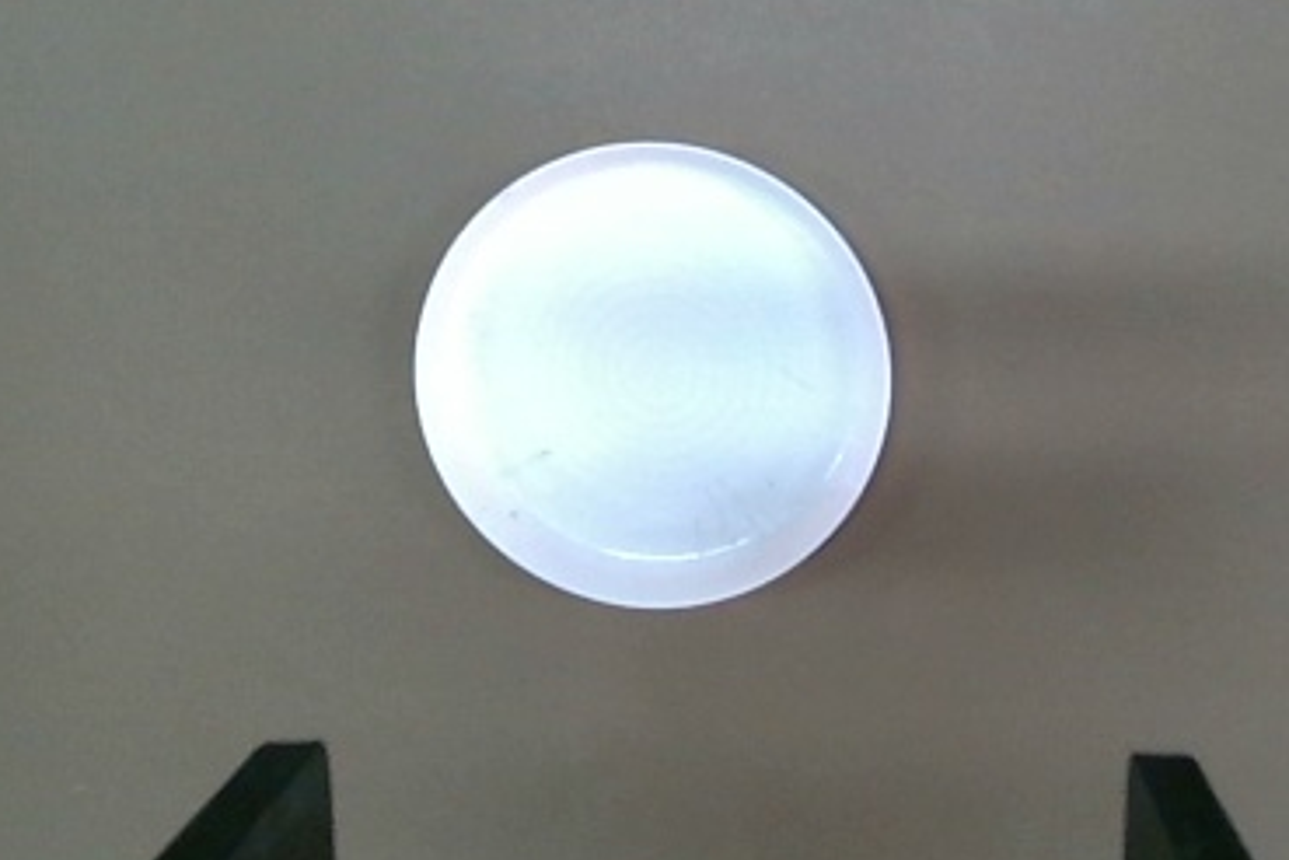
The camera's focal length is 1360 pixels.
The white plate measures 184 millimetres across.
